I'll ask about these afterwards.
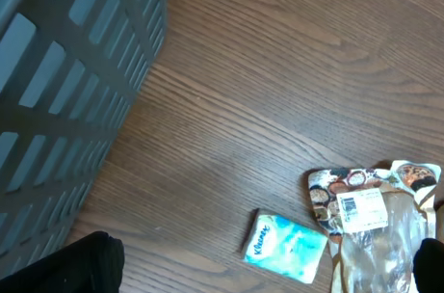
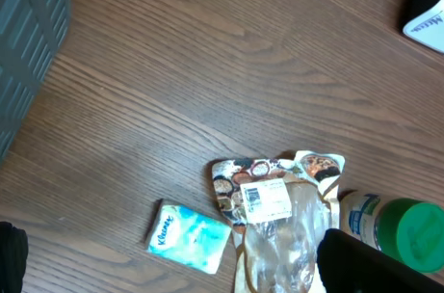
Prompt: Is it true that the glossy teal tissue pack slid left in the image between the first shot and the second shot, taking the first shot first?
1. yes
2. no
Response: 1

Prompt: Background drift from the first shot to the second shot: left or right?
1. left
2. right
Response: 1

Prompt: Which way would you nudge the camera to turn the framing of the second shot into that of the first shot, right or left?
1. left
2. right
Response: 1

